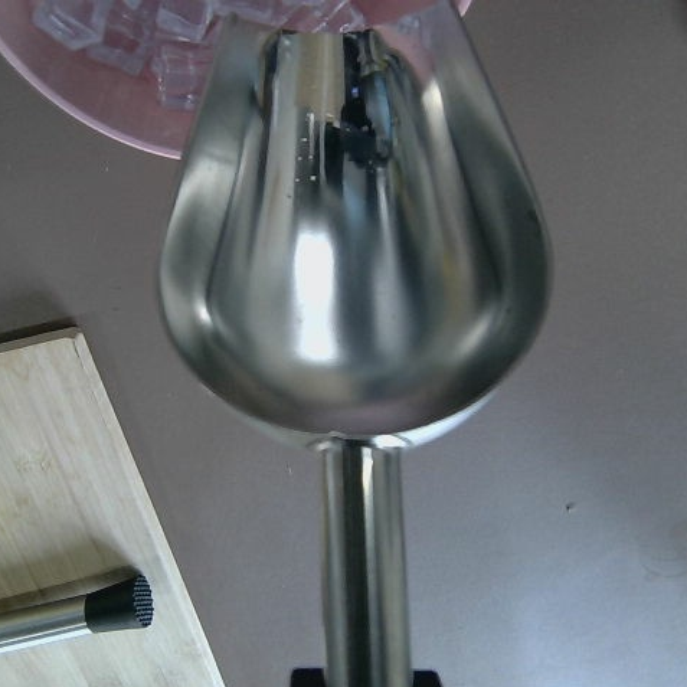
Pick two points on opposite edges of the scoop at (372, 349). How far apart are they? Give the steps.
Actual span ~ 6.7 cm
Endpoints: (190, 367), (533, 335)
Span in pixels = sqrt((533 - 190)**2 + (367 - 335)**2) = 344 px
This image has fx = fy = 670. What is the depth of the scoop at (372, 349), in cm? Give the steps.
Distance = focal length * actual span / span in pixels = 670 * 6.7 / 344 = 13.0 cm
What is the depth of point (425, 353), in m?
0.12
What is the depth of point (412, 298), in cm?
12.0
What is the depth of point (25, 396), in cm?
37.8
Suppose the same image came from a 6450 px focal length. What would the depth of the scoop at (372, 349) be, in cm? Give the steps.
Distance = focal length * actual span / span in pixels = 6450 * 6.7 / 344 = 125.6 cm
